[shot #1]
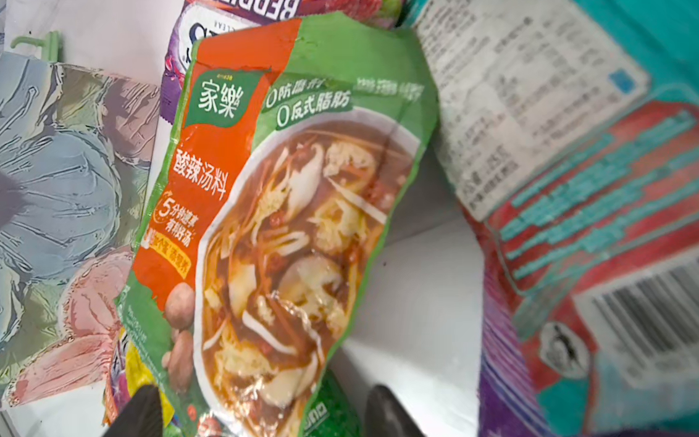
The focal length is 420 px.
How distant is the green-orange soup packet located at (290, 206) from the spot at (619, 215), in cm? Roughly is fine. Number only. 8
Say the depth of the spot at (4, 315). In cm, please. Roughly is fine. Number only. 21
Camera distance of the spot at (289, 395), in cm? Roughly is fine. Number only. 12
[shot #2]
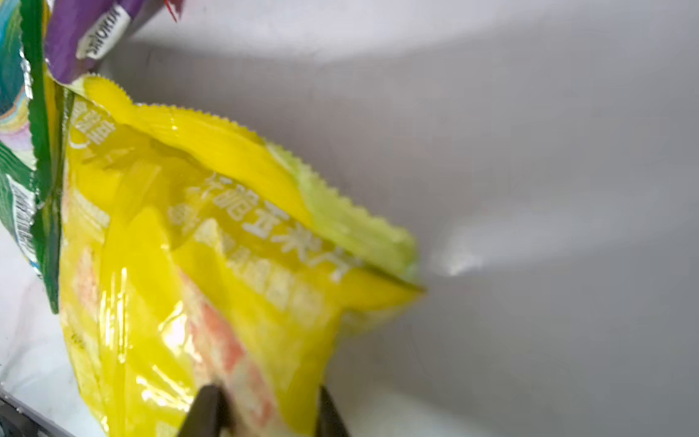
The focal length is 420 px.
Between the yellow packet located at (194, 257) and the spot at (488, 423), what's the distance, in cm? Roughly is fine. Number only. 7
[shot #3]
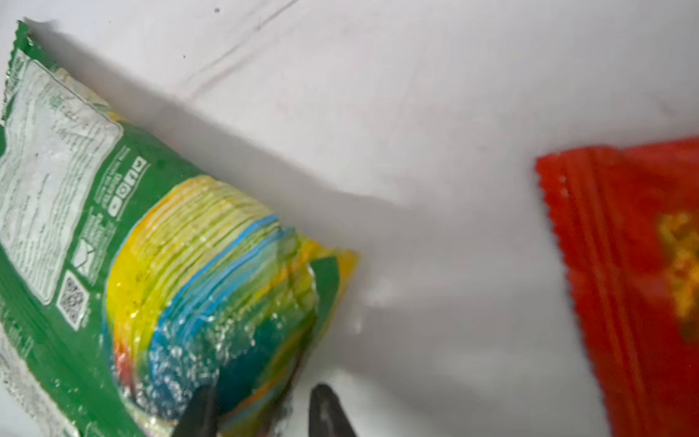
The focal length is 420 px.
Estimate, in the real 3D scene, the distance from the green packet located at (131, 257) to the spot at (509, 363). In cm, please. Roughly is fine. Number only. 9
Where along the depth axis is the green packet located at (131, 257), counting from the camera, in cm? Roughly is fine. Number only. 10
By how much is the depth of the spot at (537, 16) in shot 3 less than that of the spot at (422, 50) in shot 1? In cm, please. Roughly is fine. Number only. 4
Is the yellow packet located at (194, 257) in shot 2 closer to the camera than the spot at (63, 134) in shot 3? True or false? true
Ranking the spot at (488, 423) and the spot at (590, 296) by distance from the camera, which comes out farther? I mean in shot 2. spot at (488, 423)
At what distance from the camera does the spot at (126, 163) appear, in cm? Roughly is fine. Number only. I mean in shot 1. 25
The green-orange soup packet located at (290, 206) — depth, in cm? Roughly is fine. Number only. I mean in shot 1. 13
